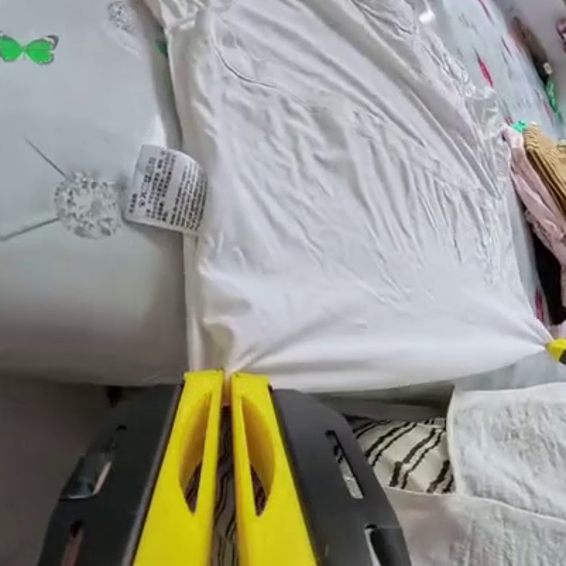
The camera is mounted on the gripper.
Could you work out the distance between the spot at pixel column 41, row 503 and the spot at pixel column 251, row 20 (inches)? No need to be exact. Straight-line distance, the spot at pixel column 41, row 503 to the spot at pixel column 251, row 20: 37 in.
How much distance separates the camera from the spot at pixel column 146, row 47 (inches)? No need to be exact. The z-distance from the camera to the spot at pixel column 146, row 47 is 8 in.
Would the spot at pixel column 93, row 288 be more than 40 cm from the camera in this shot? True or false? False
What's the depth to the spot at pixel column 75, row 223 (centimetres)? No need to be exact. In this image, the depth of the spot at pixel column 75, row 223 is roughly 16 cm.
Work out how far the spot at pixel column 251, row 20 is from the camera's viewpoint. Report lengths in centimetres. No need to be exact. The spot at pixel column 251, row 20 sits 27 cm from the camera.
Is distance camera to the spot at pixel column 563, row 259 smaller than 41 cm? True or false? False
